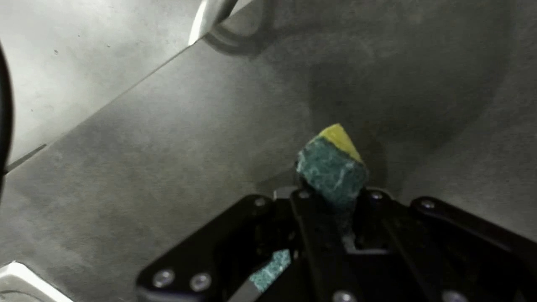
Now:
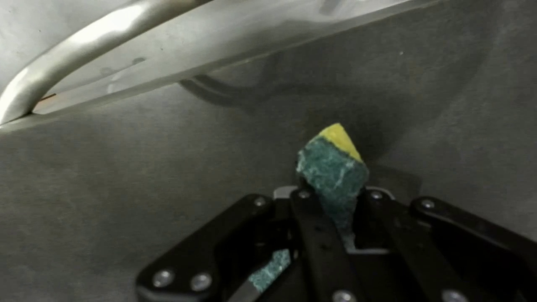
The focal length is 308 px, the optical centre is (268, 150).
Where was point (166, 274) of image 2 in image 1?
on the gripper
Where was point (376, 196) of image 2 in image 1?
on the gripper
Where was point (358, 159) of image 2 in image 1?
moved
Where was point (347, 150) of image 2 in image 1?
moved
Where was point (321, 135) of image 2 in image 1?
moved
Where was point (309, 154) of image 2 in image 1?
moved
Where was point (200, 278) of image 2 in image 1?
on the gripper
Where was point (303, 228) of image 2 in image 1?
on the gripper
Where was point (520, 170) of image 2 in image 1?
out of view
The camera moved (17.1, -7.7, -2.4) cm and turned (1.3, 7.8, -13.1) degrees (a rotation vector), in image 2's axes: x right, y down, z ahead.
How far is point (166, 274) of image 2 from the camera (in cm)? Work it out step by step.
Same point in image 1: it moves with the camera, so can't triangulate
Depth: about 8.3 cm
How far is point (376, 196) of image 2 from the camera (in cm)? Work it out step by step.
Same point in image 1: it moves with the camera, so can't triangulate
Depth: about 12.7 cm
